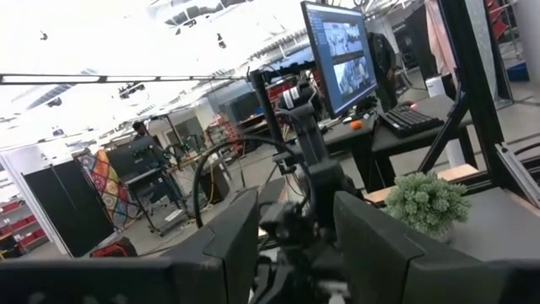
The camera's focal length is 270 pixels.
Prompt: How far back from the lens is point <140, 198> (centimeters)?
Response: Approximately 408.3 centimeters.

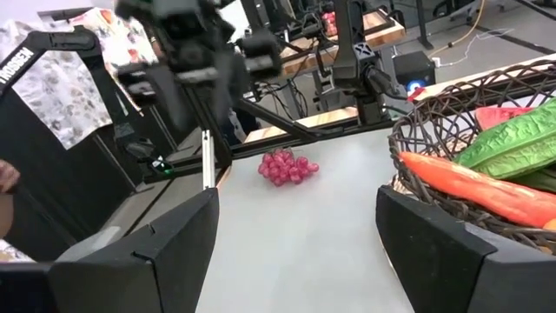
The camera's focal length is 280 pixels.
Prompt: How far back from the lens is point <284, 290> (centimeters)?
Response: Approximately 33.8 centimeters.

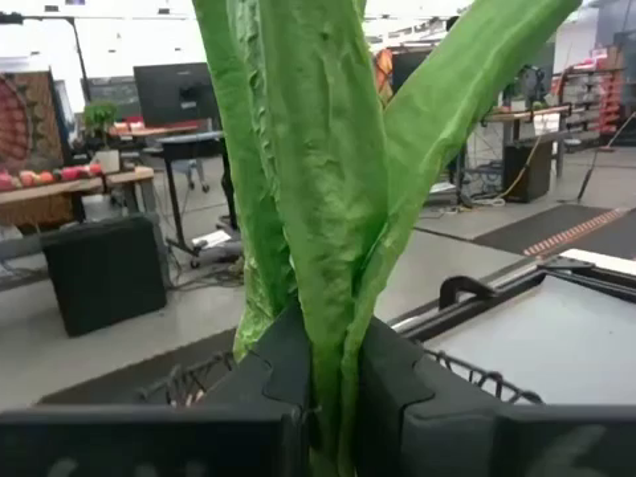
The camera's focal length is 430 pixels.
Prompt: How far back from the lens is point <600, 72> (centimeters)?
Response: Approximately 471.8 centimeters.

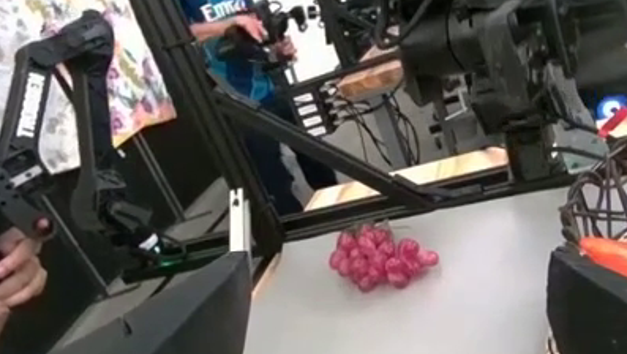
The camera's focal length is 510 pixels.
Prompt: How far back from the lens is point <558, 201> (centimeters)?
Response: Approximately 52.6 centimeters.

